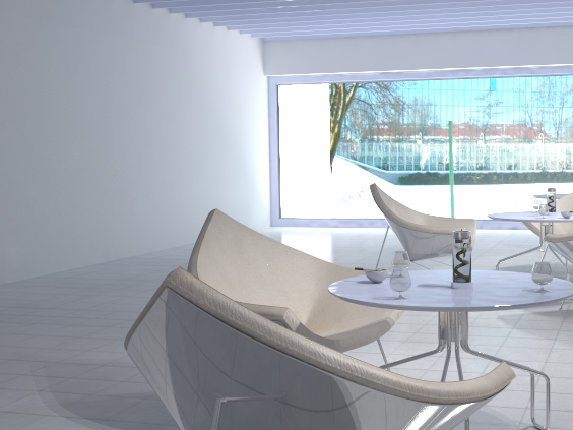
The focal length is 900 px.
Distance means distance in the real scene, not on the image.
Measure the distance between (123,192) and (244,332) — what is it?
23.6ft

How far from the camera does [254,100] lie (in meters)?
11.7

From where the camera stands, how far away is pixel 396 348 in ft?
14.7

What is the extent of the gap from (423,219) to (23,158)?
3.23 metres

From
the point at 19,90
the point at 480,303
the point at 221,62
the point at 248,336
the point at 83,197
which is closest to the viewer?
the point at 248,336

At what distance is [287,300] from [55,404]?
1.00 m

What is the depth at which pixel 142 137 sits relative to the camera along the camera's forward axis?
9.13 m

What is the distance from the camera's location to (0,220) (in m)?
7.20

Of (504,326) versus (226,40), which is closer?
(504,326)

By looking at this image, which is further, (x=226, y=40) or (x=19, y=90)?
(x=226, y=40)

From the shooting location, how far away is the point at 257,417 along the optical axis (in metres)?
1.90

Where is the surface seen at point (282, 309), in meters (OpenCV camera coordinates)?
(-0.01, 0.31, 3.01)

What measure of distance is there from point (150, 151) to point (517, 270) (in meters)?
4.00

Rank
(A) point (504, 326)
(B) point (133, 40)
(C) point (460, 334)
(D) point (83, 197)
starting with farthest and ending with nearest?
1. (B) point (133, 40)
2. (D) point (83, 197)
3. (A) point (504, 326)
4. (C) point (460, 334)

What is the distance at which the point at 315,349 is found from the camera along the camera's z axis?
1.77m

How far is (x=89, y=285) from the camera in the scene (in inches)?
277

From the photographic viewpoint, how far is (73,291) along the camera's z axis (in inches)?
265

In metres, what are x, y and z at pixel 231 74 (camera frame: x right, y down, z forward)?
(-0.66, -1.69, 11.01)

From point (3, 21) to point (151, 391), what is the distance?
4.38 meters

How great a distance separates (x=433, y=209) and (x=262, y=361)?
37.6 ft

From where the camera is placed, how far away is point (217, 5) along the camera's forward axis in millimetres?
9395

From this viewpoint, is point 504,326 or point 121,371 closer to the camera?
point 121,371

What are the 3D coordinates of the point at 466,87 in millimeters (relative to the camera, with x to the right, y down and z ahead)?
(2575, -1818, 12709)
